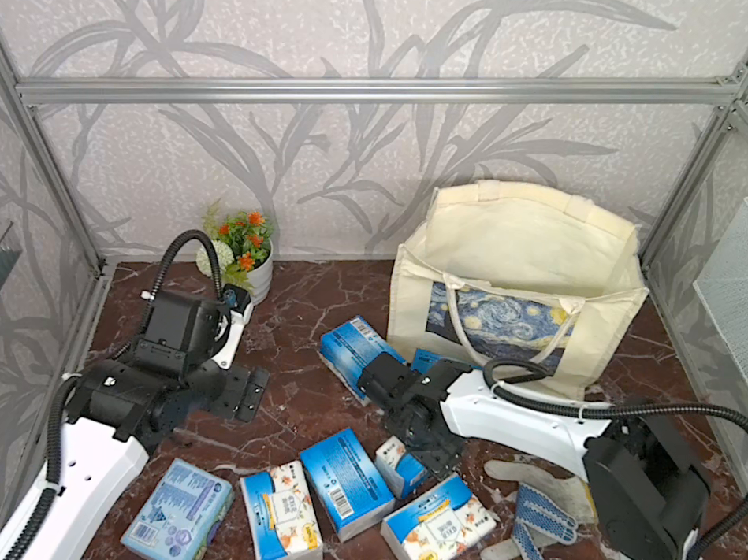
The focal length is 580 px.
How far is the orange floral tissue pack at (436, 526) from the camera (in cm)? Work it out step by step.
Actual span ≈ 13.6 cm
Endpoints: (397, 554), (474, 498)
Span in pixels = √((474 − 397)² + (554 − 498)²) = 95 px
Distance from the camera = focal length × actual span ÷ span in pixels = 580 × 13.6 ÷ 95 = 83.0 cm
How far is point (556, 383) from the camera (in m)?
0.976
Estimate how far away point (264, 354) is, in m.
1.085
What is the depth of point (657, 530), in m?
0.482
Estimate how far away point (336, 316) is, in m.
1.146
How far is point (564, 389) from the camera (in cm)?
98.9
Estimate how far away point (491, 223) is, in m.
0.986
